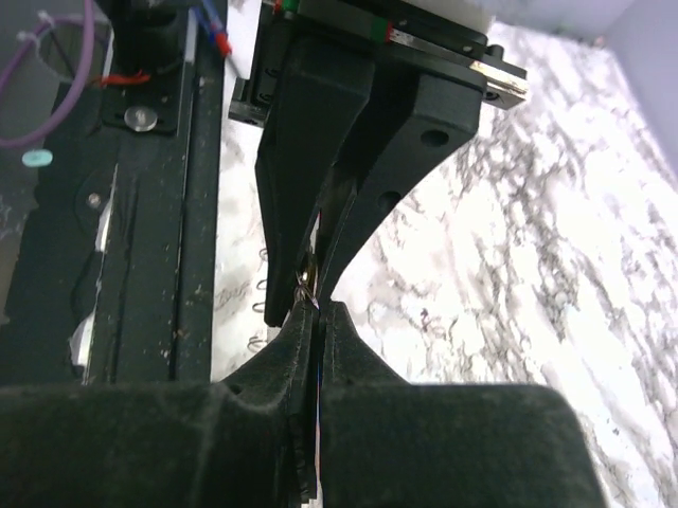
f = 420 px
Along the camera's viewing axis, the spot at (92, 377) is 0.319 m out.
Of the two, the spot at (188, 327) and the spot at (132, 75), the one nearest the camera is the spot at (188, 327).
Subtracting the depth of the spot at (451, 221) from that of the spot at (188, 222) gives -0.089 m.
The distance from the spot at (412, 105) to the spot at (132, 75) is 0.428 m.
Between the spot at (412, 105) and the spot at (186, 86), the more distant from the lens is the spot at (186, 86).
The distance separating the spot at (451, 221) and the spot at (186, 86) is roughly 0.337 m.
